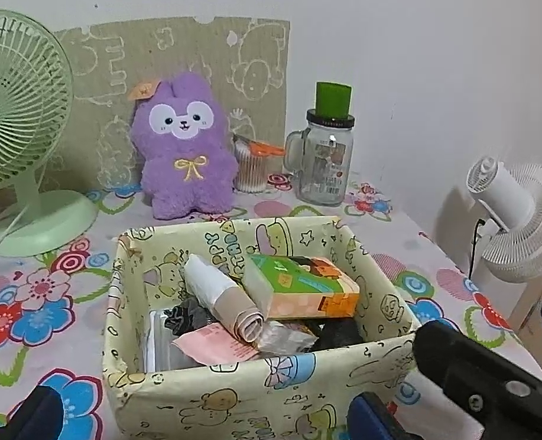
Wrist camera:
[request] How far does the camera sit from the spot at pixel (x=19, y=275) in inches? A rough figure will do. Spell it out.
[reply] Fourteen inches
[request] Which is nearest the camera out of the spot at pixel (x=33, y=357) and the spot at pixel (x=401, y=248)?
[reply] The spot at pixel (x=33, y=357)
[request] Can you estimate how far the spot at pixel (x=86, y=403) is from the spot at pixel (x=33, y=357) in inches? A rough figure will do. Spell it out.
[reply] Three inches
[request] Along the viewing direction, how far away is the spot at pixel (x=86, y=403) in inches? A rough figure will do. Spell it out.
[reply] Nine inches
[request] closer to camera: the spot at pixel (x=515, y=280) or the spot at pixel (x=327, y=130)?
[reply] The spot at pixel (x=327, y=130)
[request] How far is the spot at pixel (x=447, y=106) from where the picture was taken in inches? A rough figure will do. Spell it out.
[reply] Twenty-eight inches
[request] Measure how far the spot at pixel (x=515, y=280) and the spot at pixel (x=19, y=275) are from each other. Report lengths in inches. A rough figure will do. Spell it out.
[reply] Thirty-seven inches
